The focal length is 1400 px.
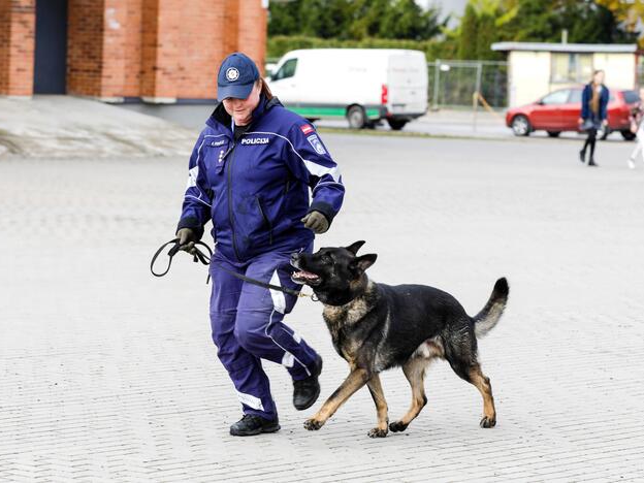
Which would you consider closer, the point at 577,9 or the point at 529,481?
the point at 529,481

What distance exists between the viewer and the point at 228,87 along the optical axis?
6.09 meters

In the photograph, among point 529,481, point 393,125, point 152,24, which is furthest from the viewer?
point 393,125

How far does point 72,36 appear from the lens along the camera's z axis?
1128 inches

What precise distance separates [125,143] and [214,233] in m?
17.9

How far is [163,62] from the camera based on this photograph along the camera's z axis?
1138 inches

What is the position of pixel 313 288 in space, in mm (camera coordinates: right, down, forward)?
(-38, 202, 6028)

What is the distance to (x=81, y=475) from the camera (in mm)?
5659

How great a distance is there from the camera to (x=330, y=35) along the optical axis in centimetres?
6650

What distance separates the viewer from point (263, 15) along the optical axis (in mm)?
30530

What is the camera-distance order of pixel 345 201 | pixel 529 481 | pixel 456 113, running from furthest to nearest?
pixel 456 113, pixel 345 201, pixel 529 481

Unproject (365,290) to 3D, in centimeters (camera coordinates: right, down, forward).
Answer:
(19, 22, 618)

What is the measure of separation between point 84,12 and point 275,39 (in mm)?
32287

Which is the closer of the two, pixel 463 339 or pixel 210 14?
pixel 463 339

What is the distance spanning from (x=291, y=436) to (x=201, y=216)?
1.10m

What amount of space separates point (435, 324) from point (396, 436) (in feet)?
1.79

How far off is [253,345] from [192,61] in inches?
938

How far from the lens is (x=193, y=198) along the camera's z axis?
21.4 ft

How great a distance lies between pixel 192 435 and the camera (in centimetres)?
637

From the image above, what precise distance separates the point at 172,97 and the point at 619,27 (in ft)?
134

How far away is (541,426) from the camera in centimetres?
670

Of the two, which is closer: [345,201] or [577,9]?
[345,201]

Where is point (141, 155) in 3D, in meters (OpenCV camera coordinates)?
(-3.05, -1.46, 23.81)
